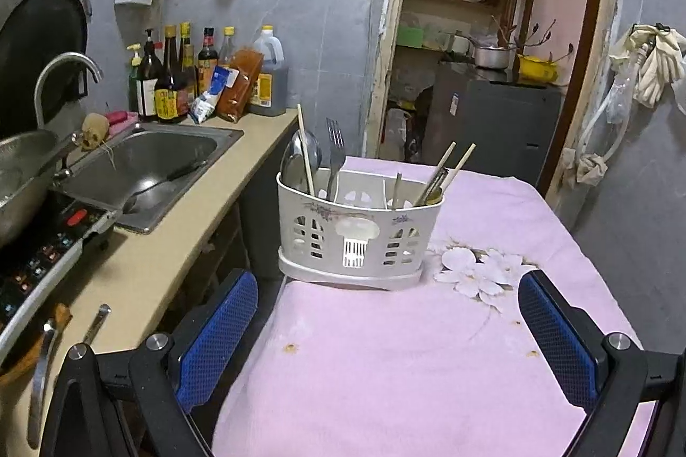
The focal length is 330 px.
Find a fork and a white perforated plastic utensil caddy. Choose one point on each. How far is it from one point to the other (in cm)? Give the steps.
Fork: pixel (339, 156), depth: about 38.6 cm
White perforated plastic utensil caddy: pixel (347, 240), depth: about 35.2 cm
Gap in the image plane: about 9.5 cm
Depth gap = 38.6 - 35.2 = 3.4 cm
Straight-line distance = sqrt(gap in the image plane^2 + depth gap^2) = sqrt(9.5^2 + 3.4^2) = 10.1 cm
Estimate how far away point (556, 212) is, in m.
1.147
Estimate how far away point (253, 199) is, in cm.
108.6
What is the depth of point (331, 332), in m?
0.324
